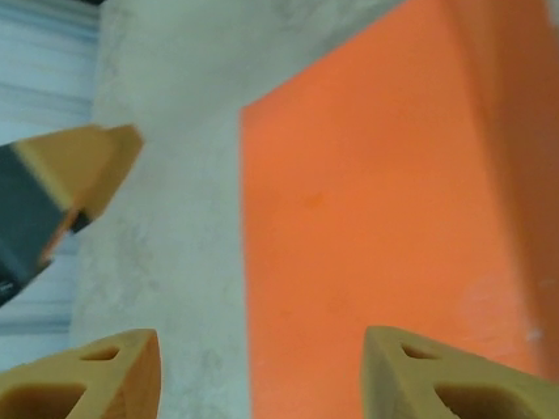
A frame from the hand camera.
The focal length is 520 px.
What depth would a depth sensor at the camera report for the spot at pixel [231, 417]?

399 mm.

Distance of the spot at pixel [215, 327] from the lens?

426 mm.

Give an estimate of the distance between the spot at pixel [231, 417] and the spot at pixel [215, 327].

67 mm.

what depth is the spot at pixel [216, 29] at

466 mm.

